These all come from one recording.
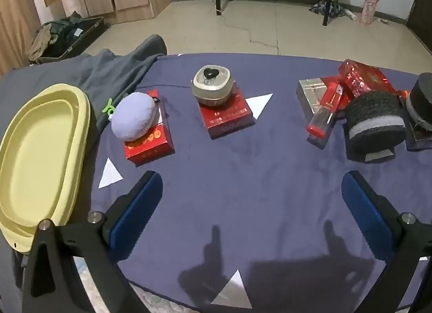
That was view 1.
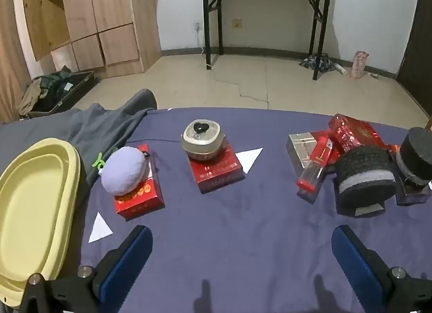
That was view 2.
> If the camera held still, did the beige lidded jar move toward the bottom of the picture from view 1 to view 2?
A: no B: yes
B
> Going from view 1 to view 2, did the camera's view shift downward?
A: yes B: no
B
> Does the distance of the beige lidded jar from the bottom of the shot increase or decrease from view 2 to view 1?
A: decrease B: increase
B
